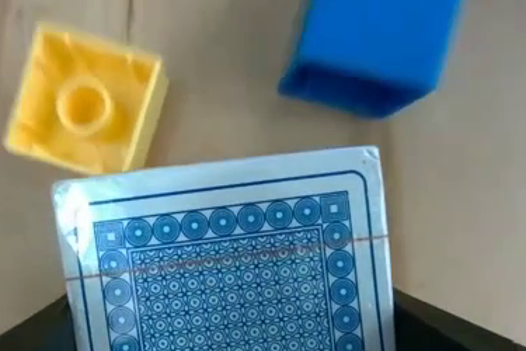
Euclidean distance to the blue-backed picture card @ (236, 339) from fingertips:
2.0 cm
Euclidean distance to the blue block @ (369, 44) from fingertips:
6.6 cm
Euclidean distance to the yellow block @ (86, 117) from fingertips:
6.1 cm
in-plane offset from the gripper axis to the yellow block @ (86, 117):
left by 3.8 cm, up by 4.4 cm
